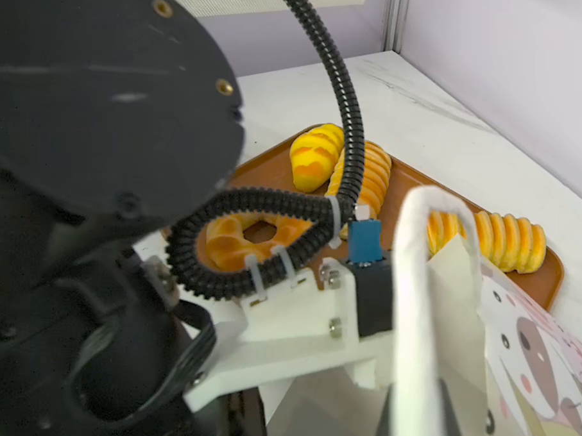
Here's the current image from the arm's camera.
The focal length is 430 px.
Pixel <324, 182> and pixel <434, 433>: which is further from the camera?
Pixel <324, 182>.
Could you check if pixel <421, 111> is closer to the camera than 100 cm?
Yes.
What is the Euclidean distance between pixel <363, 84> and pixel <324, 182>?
About 27.7 cm.
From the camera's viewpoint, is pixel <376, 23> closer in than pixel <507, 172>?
No.
